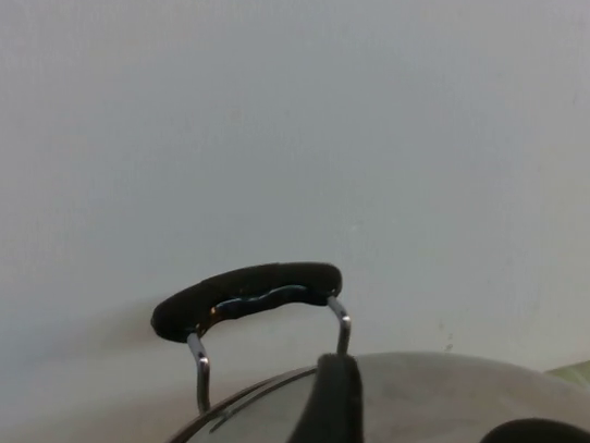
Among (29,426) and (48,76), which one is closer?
(48,76)

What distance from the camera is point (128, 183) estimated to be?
0.31 m

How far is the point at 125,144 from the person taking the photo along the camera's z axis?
0.980 ft

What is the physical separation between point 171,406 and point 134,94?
197 millimetres

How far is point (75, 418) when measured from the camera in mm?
376

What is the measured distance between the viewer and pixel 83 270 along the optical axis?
325mm

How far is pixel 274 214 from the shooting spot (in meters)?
0.34

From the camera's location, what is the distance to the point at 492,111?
35.1cm

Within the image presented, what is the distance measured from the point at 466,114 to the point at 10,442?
0.31 m

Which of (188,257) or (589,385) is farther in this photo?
(589,385)

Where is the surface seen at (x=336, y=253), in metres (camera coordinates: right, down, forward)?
(0.023, 0.018, 0.365)

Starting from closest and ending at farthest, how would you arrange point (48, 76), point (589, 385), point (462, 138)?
point (48, 76) → point (462, 138) → point (589, 385)

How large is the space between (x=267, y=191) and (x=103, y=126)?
0.09 meters

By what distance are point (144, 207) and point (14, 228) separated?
0.06m

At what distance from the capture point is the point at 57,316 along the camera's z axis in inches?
13.15

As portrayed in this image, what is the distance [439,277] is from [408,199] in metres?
0.07

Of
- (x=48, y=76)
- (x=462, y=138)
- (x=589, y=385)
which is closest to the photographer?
(x=48, y=76)

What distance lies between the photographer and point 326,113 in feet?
1.05

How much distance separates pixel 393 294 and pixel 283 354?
0.08 meters

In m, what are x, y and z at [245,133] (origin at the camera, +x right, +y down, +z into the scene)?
(-0.024, -0.042, 0.313)

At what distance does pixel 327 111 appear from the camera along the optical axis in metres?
0.32

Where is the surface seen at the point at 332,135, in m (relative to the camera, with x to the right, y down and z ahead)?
(0.019, -0.043, 0.328)

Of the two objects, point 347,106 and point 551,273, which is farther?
point 551,273
